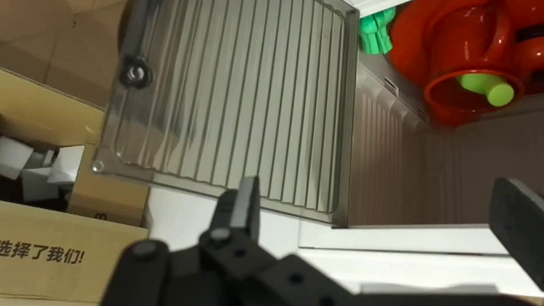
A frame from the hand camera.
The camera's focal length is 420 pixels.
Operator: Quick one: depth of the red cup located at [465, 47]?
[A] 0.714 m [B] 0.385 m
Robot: B
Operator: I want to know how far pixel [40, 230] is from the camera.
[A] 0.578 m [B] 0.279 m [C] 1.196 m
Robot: A
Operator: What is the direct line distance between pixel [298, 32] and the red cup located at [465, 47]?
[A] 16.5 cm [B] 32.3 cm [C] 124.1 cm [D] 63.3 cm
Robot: A
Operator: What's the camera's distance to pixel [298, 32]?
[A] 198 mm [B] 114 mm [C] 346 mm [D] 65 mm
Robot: C
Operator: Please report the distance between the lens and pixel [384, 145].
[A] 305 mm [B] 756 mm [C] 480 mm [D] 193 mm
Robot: C
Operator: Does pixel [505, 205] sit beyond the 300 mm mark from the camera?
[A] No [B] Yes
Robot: A
